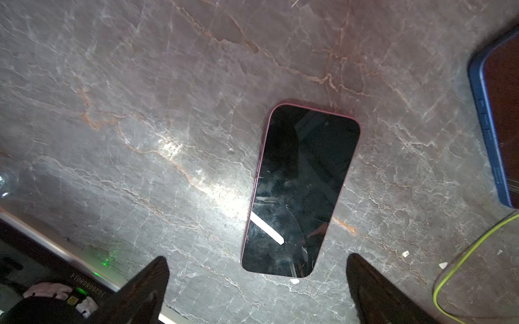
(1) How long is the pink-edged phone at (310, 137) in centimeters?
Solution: 14.5 centimetres
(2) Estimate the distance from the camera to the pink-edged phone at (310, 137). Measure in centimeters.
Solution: 13.7 centimetres
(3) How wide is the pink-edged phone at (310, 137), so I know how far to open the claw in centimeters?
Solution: 7.1 centimetres
